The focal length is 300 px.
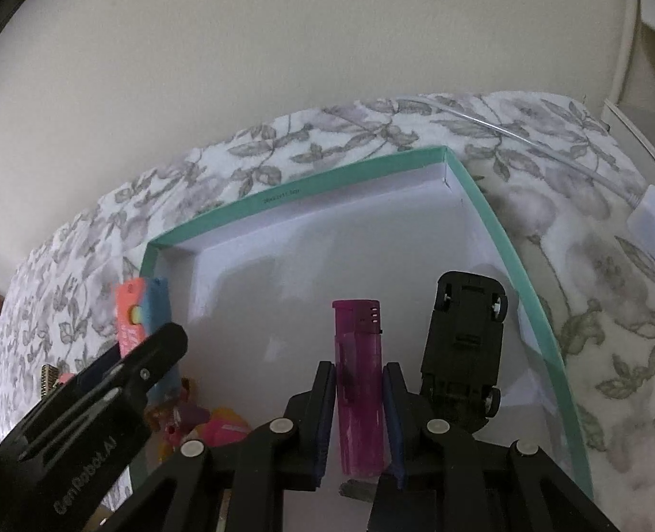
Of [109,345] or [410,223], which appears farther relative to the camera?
[109,345]

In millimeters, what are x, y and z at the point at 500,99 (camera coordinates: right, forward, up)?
(183, 246, 191)

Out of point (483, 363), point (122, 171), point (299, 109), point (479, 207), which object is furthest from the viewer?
point (122, 171)

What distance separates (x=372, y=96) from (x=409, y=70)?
5.4cm

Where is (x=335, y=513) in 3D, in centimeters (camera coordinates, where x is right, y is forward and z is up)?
(0.1, 10.6, -11.9)

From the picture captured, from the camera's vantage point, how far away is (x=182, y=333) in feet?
0.438

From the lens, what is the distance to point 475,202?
15.5cm

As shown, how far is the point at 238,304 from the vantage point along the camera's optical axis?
183 mm

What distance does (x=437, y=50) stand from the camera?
0.243 metres

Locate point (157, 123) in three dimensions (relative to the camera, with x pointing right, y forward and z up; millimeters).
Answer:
(-227, 310, 191)

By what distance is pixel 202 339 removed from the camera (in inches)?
6.97

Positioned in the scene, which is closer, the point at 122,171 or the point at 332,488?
the point at 332,488

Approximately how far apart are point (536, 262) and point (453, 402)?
108mm

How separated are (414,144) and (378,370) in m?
0.191

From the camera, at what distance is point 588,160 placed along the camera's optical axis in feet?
0.586

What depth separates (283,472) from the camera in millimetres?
62

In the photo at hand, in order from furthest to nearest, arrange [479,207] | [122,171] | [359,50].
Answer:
[122,171], [359,50], [479,207]

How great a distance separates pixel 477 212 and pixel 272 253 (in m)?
0.133

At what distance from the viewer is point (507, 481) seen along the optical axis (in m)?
0.051

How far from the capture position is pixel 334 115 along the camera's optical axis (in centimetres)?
27.9

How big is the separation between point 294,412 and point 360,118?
10.43 inches

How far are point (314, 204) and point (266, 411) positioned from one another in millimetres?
136

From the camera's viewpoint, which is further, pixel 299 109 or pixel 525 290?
pixel 299 109
